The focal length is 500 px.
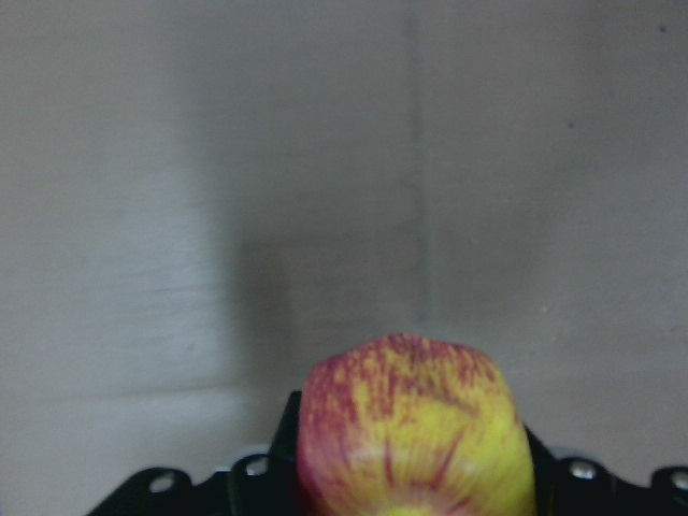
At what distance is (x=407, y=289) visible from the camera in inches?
8.71

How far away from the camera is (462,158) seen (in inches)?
8.25

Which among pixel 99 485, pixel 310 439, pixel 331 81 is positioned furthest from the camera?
pixel 99 485

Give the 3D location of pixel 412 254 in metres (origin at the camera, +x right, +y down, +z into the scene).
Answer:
(0.029, -0.002, 0.218)

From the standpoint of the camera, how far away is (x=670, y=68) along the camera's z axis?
199 mm

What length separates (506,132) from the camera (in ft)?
0.679

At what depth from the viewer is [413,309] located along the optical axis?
22.3cm

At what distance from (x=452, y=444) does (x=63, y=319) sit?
203 mm

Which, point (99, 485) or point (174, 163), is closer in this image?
point (174, 163)

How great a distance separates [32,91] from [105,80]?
3.4cm

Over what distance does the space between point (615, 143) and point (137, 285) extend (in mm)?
217

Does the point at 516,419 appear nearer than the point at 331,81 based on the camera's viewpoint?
Yes

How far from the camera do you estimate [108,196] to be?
0.729 feet

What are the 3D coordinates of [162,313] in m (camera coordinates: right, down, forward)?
(-0.085, 0.025, 0.231)

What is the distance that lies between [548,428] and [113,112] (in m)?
0.240

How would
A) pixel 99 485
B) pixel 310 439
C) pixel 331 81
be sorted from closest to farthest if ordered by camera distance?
pixel 310 439 < pixel 331 81 < pixel 99 485

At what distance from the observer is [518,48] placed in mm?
201

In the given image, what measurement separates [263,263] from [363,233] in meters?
0.047

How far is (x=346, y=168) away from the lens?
213mm

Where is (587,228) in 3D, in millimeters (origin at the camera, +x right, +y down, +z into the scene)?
(102, -13, 212)

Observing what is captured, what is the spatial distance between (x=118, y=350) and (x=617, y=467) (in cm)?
23.9

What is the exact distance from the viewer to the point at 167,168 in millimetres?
218

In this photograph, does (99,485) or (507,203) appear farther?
(99,485)
